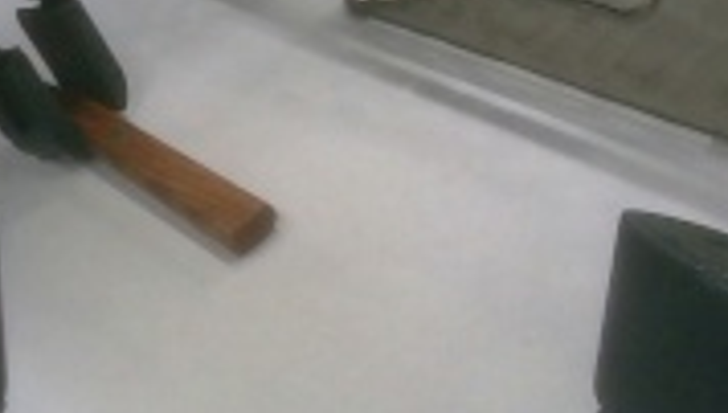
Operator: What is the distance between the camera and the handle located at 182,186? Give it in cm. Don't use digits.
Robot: twenty-five centimetres
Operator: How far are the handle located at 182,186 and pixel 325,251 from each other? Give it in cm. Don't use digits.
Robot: five centimetres
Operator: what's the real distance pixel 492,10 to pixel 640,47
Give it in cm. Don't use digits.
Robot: five centimetres
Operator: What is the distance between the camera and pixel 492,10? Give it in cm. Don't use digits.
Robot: twenty-seven centimetres
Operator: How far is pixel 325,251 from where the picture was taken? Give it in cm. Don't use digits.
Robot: twenty-four centimetres
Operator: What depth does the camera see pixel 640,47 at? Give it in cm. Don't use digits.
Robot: twenty-five centimetres
